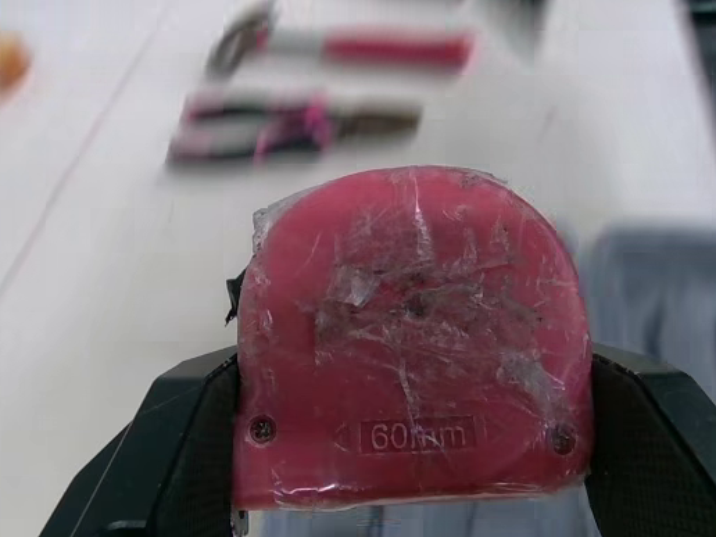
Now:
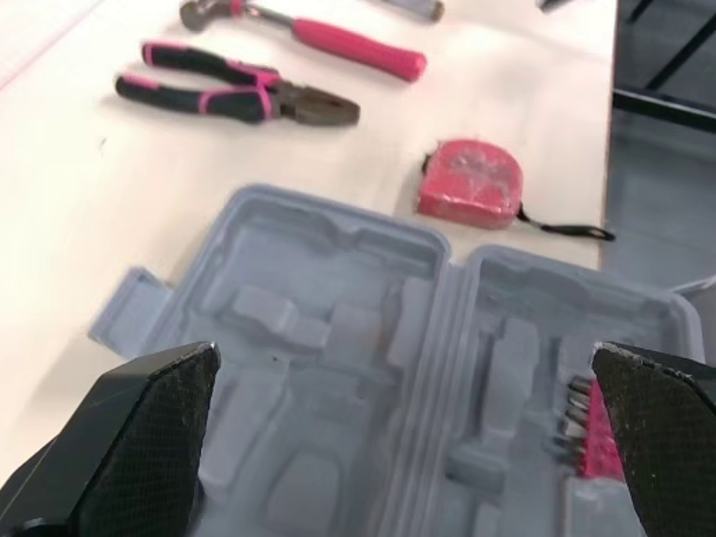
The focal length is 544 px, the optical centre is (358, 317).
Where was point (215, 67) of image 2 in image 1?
[259, 111]
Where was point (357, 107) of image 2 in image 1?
[417, 113]
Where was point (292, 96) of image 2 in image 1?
[345, 120]
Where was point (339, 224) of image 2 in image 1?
hidden
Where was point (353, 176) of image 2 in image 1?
hidden
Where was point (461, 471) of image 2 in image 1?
hidden
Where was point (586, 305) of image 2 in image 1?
out of view
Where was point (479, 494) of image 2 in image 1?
hidden
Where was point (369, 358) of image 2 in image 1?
hidden
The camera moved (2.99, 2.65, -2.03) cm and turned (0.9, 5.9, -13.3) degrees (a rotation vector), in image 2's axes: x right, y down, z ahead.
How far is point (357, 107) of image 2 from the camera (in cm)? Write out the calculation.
Match in image 1: (417, 113)
Lens distortion: small
Without the rotation = (417, 113) rotated by (-0.9, -5.9, 13.3) degrees = (405, 137)
Disparity in x = 405 - 357 = 48 px
Pixels from centre = 405 - 358 = 47 px
Depth = (focal length * move right - pixels from centre * move ahead) / disparity = (544 * 2.99 - 47 * (-2.03)) / 48 = (1626.56 - (-95.41)) / 48 = 1721.97 / 48 = 35.9 cm
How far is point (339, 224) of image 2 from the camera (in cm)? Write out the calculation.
Match in image 1: hidden, so can't triangulate
Depth: about 29.1 cm
